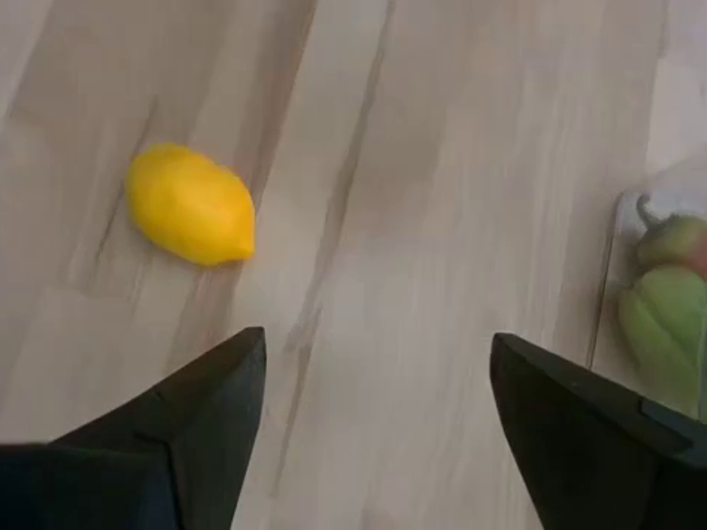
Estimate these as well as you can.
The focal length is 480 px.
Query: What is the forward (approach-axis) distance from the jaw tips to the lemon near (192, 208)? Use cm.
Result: ~11.5 centimetres
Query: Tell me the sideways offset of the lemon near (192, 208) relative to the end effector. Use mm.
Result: 77 millimetres left
